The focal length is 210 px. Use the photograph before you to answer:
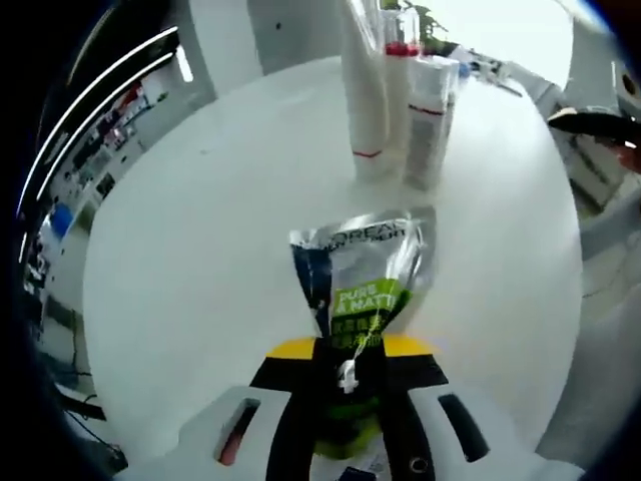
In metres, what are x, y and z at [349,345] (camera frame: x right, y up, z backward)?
(0.004, -0.049, -0.099)

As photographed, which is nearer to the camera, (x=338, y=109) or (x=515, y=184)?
(x=515, y=184)

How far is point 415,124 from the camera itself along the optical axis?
5.37 inches

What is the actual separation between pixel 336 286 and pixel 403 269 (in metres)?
0.041

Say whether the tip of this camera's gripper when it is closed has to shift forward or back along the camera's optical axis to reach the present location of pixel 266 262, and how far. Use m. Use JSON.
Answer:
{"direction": "forward", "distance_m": 0.041}

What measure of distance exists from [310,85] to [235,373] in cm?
62.6

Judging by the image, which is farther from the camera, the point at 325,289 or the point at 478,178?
the point at 478,178

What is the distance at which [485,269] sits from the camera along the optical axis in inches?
5.55

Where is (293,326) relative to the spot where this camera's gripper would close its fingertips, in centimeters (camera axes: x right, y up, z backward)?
(-3.0, -0.4, -1.1)

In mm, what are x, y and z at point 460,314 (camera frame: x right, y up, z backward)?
(83, -47, -126)

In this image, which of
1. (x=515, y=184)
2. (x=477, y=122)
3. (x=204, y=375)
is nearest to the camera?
(x=204, y=375)

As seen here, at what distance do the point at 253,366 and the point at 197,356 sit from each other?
2.18 inches

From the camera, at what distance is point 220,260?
17.2 cm

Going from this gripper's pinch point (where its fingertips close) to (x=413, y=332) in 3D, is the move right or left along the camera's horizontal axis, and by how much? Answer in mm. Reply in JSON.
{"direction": "right", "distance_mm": 49}

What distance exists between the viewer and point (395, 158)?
186mm

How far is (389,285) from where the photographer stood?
0.113m

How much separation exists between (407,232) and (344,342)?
78 mm

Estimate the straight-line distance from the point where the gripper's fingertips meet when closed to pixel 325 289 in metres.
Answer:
0.026

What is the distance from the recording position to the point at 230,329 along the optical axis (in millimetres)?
137

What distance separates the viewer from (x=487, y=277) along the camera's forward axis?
13.7 cm

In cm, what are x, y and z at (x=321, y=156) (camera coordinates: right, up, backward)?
(-2.4, 10.6, -23.5)

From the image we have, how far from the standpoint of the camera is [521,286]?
12.7cm

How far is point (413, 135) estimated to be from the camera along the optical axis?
0.146 metres

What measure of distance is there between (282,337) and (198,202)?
0.679ft

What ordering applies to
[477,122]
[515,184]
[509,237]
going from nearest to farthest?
[509,237] < [515,184] < [477,122]

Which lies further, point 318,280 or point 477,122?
point 477,122

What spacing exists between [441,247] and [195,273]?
0.220 m
